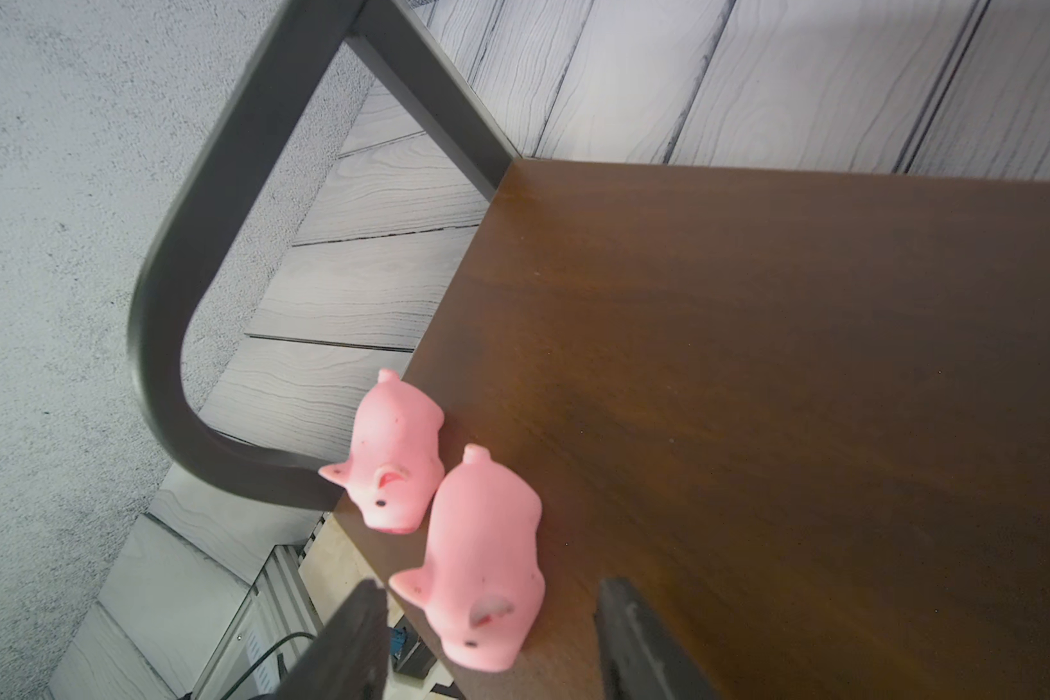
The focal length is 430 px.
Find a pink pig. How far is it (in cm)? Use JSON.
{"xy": [479, 583], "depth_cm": 10.3}
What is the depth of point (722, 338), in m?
0.114
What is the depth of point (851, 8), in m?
0.288
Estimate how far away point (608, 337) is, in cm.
13.2
